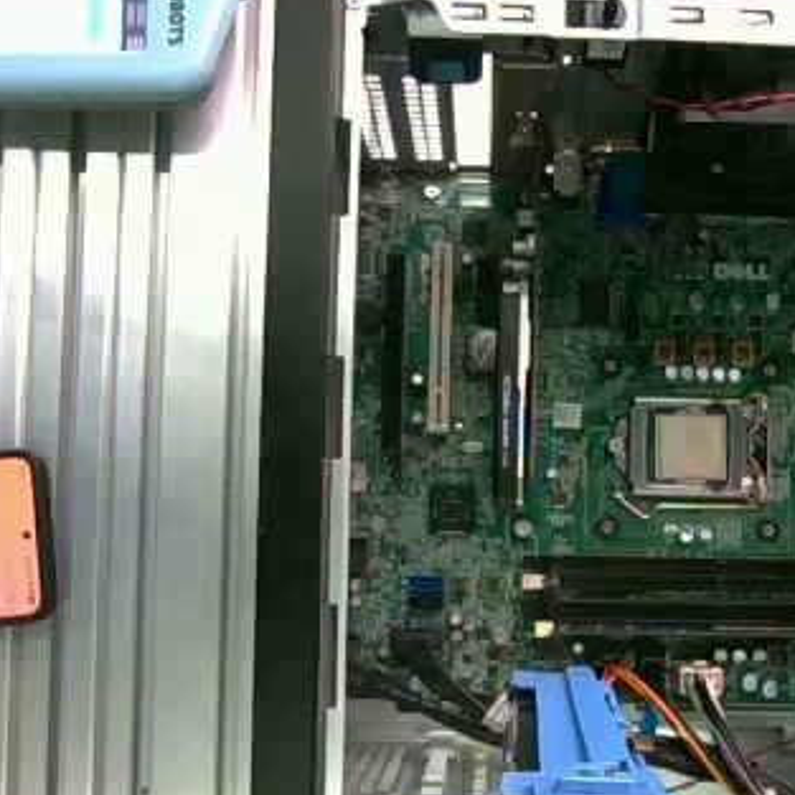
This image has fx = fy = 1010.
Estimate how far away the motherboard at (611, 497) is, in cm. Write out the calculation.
Real size ≈ 20.0 cm
Edges: (605, 656), (624, 222)
Size in the image = √((624 - 605)² + (656 - 222)²) = 434 px
Distance = focal length · real size / size in the image = 1010 · 20.0 / 434 = 46.5 cm
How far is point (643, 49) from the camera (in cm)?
31.9
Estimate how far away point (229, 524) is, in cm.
47.2
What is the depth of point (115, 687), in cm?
46.8
